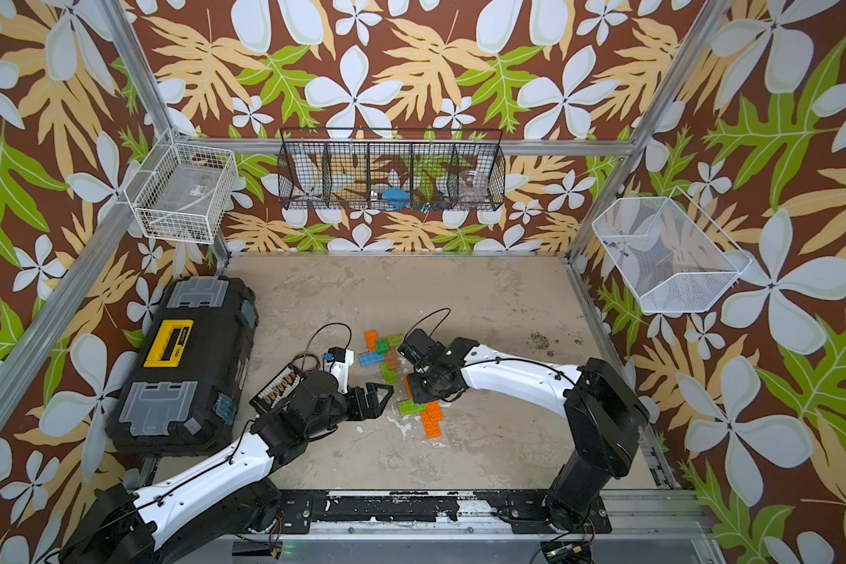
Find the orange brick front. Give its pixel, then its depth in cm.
(371, 336), 101.1 cm
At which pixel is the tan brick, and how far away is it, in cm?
(392, 364), 95.5 cm
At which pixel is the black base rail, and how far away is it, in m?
(523, 511), 0.758 m
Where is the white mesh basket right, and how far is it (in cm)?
(657, 246), 89.4 cm
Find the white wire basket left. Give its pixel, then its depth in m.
(180, 193), 0.867 m
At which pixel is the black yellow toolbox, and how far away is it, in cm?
(193, 360), 79.3 cm
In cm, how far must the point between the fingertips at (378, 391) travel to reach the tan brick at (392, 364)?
16.3
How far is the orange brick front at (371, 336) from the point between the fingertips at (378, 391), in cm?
23.3
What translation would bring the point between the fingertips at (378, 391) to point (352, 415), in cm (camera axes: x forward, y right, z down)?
-8.6, -4.9, 2.3
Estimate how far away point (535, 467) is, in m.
0.820
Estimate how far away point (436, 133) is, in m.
0.950
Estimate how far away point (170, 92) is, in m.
0.861
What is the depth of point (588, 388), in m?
0.513
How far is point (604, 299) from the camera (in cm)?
111.2
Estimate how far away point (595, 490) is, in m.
0.568
